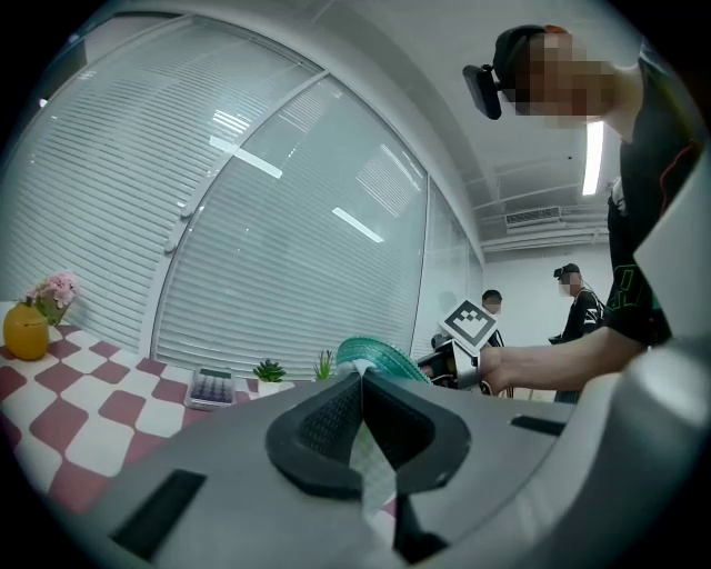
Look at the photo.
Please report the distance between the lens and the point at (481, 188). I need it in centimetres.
Roughly 203.5 cm from the viewpoint.
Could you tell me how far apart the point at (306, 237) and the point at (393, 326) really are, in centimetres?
They're about 59.6 cm apart.
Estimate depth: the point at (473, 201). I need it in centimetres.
The depth is 229.9 cm.
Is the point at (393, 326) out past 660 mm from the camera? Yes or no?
yes
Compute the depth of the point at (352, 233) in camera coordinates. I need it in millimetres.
I'd say 693 mm.
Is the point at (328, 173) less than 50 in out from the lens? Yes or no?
yes
